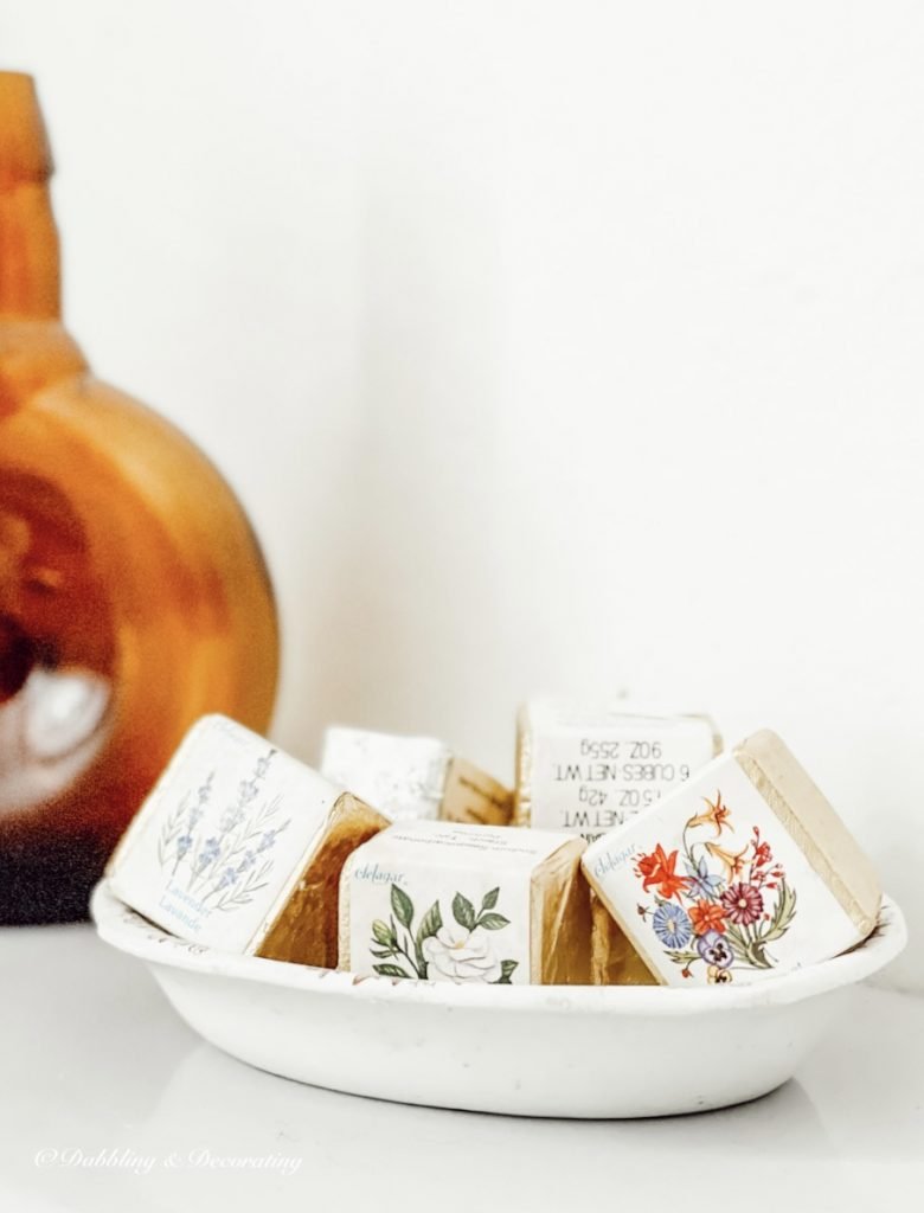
Looking through the camera, the white ceramic soap dish near [504, 1026] is about 36 cm away.
Looking through the camera, the wildflower print soap wrapper near [737, 872] is about 37 cm away.
Looking through the camera, the spot at pixel [744, 530] is about 48 cm away.
Looking through the camera, the spot at pixel [31, 470] is about 48 cm away.
